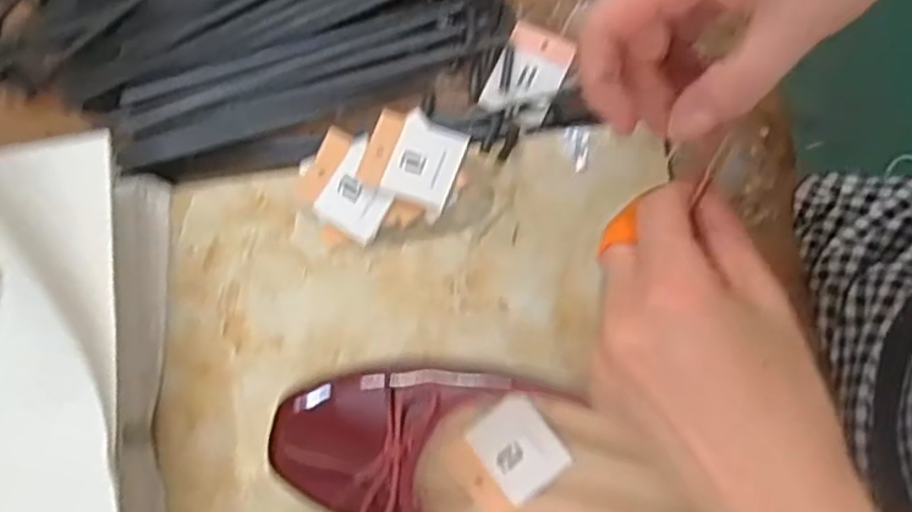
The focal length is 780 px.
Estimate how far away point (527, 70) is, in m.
0.434
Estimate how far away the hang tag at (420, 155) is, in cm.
42.6
